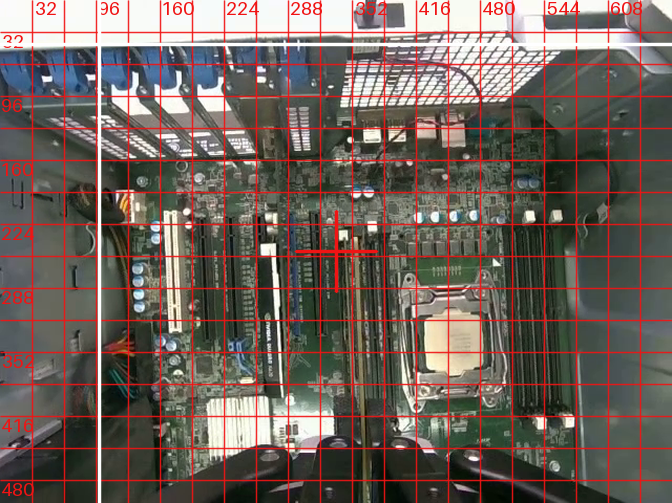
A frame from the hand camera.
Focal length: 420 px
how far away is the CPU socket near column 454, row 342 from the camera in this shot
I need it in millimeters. approximately 302mm
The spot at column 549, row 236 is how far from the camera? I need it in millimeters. approximately 310mm
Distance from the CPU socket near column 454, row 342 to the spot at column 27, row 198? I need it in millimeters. approximately 275mm
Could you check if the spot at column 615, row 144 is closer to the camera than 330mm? yes
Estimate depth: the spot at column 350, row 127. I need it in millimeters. approximately 291mm
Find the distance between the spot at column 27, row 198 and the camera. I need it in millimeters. approximately 207mm
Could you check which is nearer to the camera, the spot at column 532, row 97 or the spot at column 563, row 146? the spot at column 532, row 97
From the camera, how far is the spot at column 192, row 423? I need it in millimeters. approximately 302mm
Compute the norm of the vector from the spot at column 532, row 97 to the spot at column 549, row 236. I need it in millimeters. approximately 104mm
